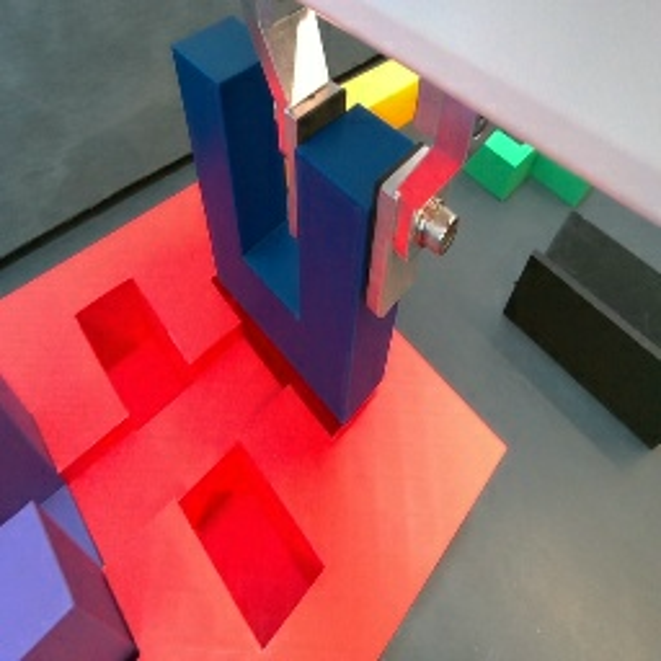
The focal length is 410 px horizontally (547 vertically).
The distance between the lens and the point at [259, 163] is 17.9 cm.
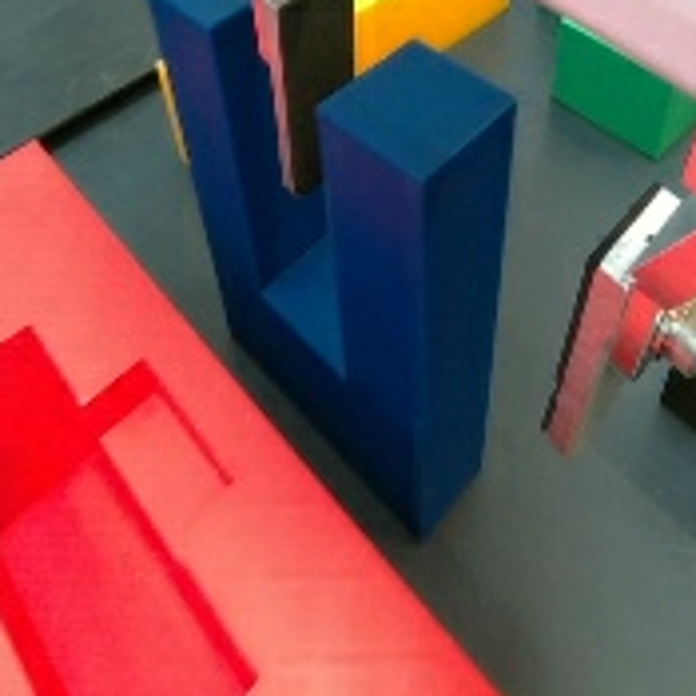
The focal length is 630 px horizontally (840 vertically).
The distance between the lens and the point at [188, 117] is 18.6 cm.
